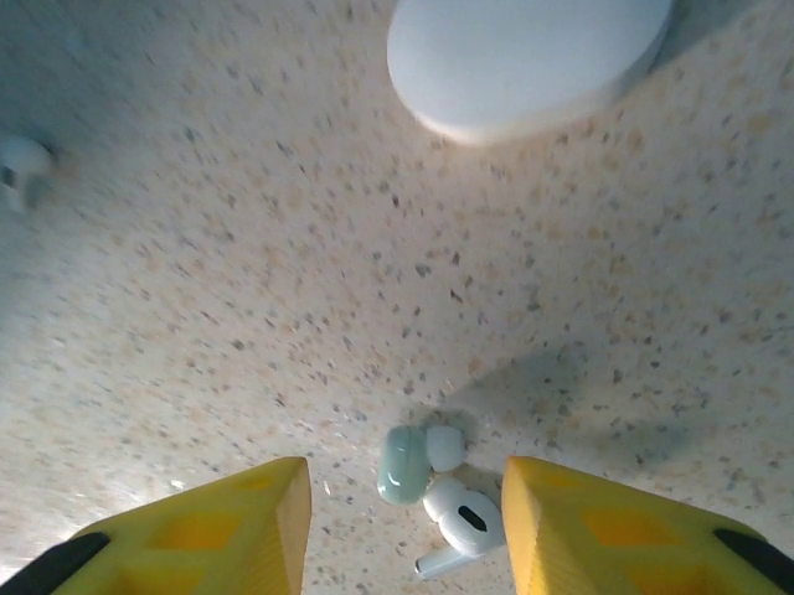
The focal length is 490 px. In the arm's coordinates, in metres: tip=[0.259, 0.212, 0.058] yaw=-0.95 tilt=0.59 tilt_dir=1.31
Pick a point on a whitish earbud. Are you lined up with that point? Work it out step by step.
Whitish earbud: at (26, 161)
Going straight down, the gripper lands at: (468, 425)
Error right in the picture: about -0.170 m
Error up in the picture: about 0.089 m
Picture right, in the arm's axes = (cos(yaw), sin(yaw)) = (cos(-0.95), sin(-0.95)) = (0.582, -0.813)
Picture up, in the arm's axes = (-sin(yaw), cos(yaw)) = (0.813, 0.582)
Move = error right * picture right + error up * picture up = -0.170 * (0.582, -0.813) + 0.089 * (0.813, 0.582) = (-0.027, 0.190) m
New position = tip + move = (0.259, 0.212) + (-0.027, 0.190) = (0.232, 0.402) m
Distance to move = sqrt((-0.027)^2 + 0.190^2) = 0.192 m
Lined up (within 0.02 m)? 0.192 >= 0.02, so no
